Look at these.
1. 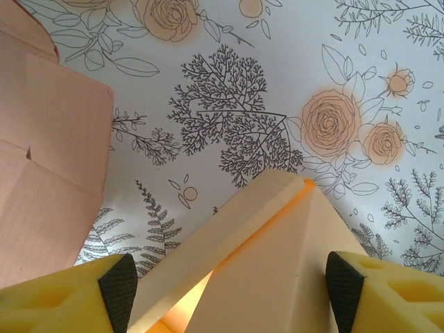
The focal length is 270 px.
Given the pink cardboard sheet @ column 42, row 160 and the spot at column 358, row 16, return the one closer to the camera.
The pink cardboard sheet @ column 42, row 160
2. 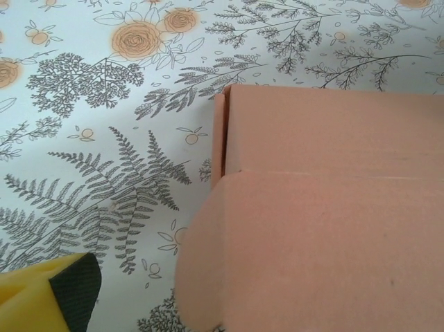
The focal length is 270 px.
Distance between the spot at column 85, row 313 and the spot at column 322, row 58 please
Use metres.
Around 0.232 meters
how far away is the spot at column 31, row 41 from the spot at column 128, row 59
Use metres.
Around 0.082 meters
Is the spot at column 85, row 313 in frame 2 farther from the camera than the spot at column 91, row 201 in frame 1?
No
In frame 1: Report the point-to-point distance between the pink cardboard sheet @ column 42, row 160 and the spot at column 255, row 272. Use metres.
Around 0.095 meters
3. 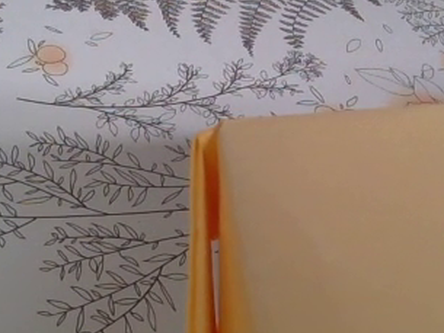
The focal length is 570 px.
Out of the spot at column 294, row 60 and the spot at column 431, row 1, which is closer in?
The spot at column 294, row 60
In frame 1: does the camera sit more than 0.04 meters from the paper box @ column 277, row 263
Yes
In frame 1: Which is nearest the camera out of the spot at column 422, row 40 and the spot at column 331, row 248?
The spot at column 331, row 248
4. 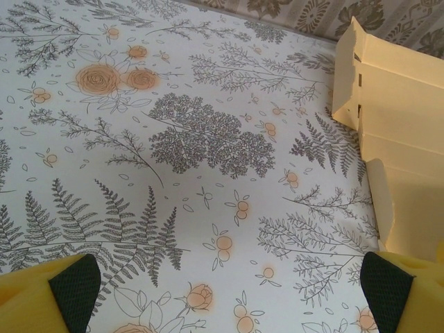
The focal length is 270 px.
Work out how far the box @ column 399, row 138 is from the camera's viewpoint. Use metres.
Around 0.325 meters
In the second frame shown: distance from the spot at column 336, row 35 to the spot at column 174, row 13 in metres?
Around 0.143 meters
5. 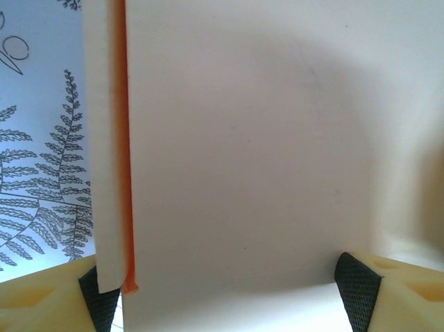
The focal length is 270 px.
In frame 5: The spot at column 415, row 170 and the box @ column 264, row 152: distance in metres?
Around 0.066 meters
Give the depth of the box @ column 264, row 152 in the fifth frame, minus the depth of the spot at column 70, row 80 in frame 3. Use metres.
-0.113 meters
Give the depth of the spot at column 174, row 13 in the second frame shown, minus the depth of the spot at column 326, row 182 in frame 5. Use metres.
0.142 meters
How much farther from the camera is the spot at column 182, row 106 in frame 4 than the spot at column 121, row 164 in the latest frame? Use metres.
0.200 meters
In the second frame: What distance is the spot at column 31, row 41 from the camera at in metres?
Around 0.217 meters
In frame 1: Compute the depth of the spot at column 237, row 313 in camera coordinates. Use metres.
Around 0.084 meters
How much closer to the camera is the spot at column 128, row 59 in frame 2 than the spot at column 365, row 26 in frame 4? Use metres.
0.187 meters
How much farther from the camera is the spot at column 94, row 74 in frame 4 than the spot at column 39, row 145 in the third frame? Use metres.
0.087 meters
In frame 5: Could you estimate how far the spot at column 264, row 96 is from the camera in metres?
Around 0.084 meters
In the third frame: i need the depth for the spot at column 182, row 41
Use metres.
Around 0.227 meters
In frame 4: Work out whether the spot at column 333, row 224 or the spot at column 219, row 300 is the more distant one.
The spot at column 333, row 224
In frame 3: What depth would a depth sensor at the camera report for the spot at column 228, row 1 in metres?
Around 0.251 meters
